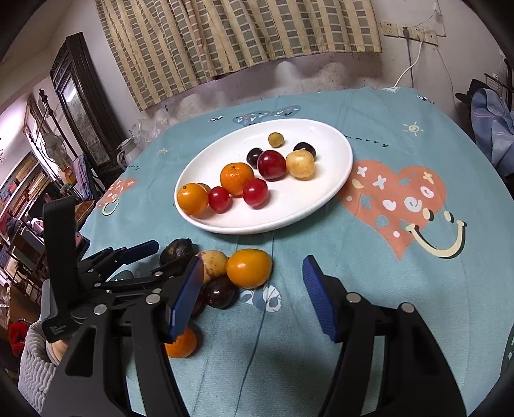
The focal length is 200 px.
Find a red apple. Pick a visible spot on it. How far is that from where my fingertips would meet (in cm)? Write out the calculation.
Where the fingertips would meet: at (256, 264), depth ≈ 12.9 cm
Red apple: at (272, 167), depth ≈ 24.6 cm
Ahead = object depth - fingertip depth = 24.6 - 12.9 = 11.7 cm
Right of the fingertips ≈ 2.2 cm
Down from the fingertips ≈ -9.1 cm
Distance = sqrt(ahead^2 + right^2 + down^2) = sqrt(11.7^2 + 2.2^2 + (-9.1)^2) = 15.0 cm
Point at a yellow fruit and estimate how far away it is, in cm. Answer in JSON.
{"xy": [249, 268], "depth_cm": 16.0}
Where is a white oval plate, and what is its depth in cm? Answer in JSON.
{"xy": [293, 199], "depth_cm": 23.2}
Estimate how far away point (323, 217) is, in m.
0.20
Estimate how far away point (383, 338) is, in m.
0.10
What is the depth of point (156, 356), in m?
0.04
